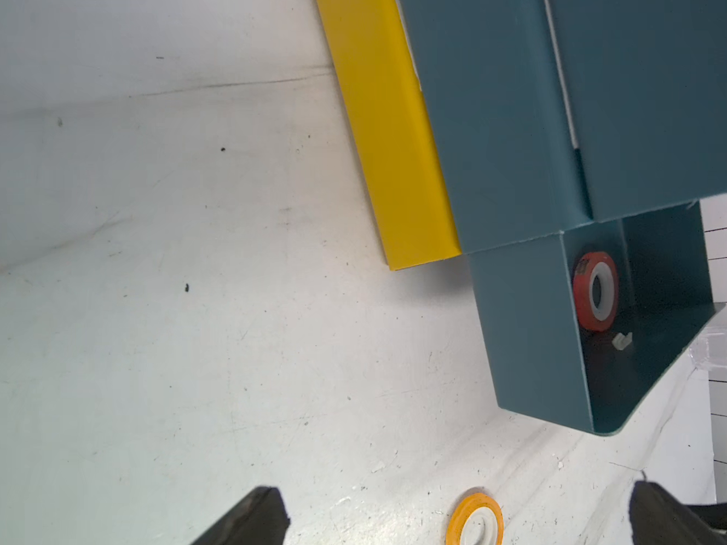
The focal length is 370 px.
When pixel [643, 428] and pixel [216, 158] are compared by camera distance, the farther is pixel [643, 428].
Along the optical axis, pixel [691, 482] lies beyond pixel [214, 365] by 28 cm.
Seen from the camera, of pixel [226, 429] and pixel [394, 396] the further one is pixel [394, 396].
Pixel [394, 396] and pixel [691, 482] sit about 61 cm from each other.
In camera coordinates, pixel [123, 40] has a depth of 20 cm.
Taking depth into account, pixel [214, 365] and pixel [216, 158] are 10 cm apart.
The Euclidean distance from pixel [643, 428] to pixel [226, 429] measures 51 cm.
